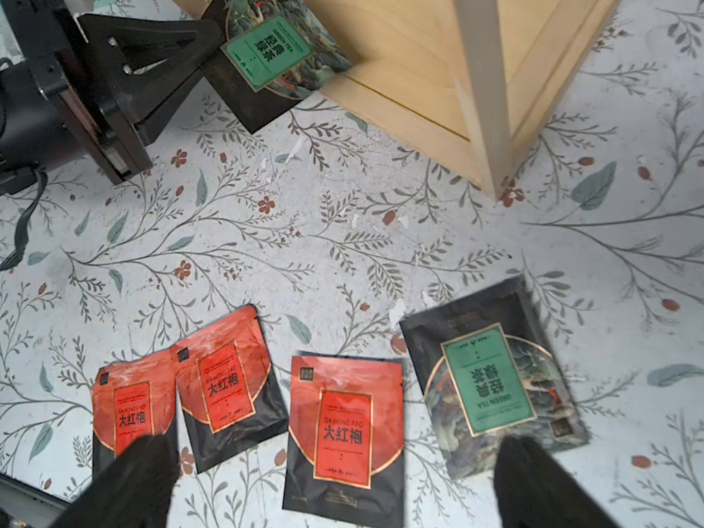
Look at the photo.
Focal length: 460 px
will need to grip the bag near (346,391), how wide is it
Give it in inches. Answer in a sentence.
Width-wise, the bag near (346,391) comes in at 3.0 in.
